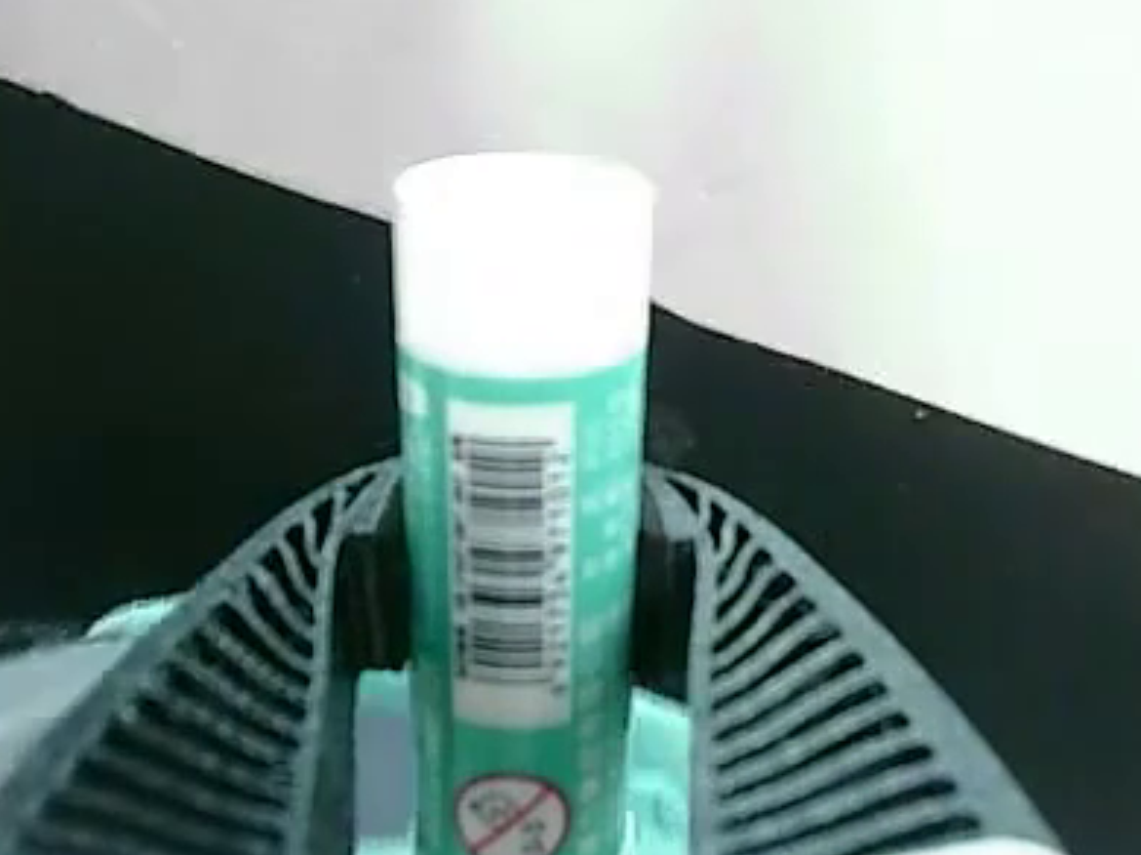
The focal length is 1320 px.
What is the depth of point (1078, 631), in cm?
43.0
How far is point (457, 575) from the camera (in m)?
0.119
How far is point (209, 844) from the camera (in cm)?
8.4
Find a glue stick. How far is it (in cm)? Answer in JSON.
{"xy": [522, 250], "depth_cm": 10.8}
